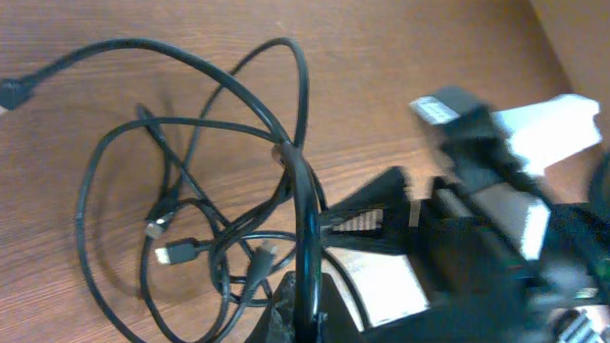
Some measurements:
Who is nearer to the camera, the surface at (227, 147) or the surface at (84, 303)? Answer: surface at (84, 303)
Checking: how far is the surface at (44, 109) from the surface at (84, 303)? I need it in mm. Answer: 176
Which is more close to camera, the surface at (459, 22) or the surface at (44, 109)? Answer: surface at (44, 109)
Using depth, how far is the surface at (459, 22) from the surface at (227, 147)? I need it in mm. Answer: 529
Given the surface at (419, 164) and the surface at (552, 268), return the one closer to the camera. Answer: surface at (552, 268)
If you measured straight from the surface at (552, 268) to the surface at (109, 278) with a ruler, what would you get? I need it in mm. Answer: 323
